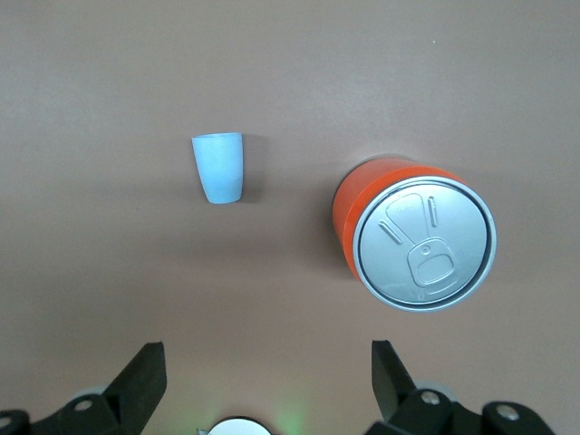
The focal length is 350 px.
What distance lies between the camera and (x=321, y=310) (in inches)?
25.73

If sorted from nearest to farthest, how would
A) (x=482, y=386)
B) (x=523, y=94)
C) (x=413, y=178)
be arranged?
(x=413, y=178)
(x=523, y=94)
(x=482, y=386)

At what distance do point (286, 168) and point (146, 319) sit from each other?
401mm

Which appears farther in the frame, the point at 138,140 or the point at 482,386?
the point at 482,386

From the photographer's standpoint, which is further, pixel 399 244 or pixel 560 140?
pixel 560 140

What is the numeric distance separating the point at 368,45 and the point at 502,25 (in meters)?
0.202

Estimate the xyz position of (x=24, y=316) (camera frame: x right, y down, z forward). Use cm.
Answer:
(-53.3, 19.4, 69.0)

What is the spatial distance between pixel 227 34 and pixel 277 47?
0.082 meters

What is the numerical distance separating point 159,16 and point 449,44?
1.490 feet

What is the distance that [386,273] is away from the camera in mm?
413

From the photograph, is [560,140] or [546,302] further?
[546,302]

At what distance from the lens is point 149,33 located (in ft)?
1.814

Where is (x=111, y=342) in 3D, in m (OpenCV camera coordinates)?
(-0.360, 0.246, 0.694)

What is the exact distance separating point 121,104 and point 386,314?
592 mm

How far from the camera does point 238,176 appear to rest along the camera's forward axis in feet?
1.837

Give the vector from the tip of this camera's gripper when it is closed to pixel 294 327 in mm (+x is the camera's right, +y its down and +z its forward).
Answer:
(14, 147, 501)

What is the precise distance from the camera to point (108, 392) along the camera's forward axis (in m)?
0.113

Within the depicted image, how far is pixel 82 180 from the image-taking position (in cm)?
61.7

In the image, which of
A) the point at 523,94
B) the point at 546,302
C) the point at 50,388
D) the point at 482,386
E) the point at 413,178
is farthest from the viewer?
the point at 50,388

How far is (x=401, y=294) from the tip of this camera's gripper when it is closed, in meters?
0.294

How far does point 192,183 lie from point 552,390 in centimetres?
77.9

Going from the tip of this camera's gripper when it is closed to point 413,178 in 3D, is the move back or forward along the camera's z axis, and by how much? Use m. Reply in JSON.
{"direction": "forward", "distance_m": 0.225}

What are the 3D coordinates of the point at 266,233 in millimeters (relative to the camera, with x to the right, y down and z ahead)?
(-45, 26, 624)

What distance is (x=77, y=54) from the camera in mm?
566

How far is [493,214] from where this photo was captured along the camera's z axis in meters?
0.594

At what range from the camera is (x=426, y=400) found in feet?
0.338

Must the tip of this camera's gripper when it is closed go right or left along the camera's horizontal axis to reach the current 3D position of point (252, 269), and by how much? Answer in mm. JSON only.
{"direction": "left", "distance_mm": 62}
